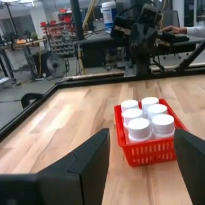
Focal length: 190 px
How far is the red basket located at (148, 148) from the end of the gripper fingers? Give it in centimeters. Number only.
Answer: 21.3
